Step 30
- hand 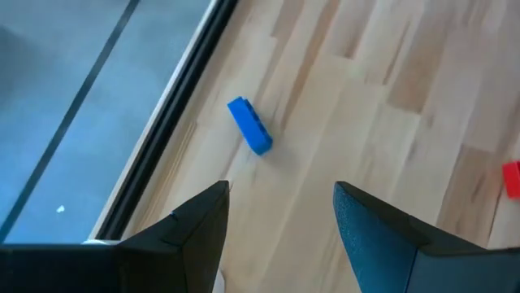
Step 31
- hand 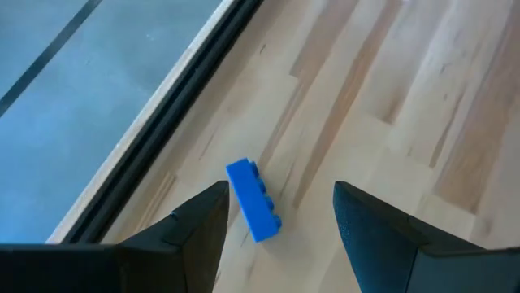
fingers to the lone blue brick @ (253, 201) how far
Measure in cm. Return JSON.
{"result_cm": 10}

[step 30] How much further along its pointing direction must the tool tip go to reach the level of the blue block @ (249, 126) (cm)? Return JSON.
{"result_cm": 19}

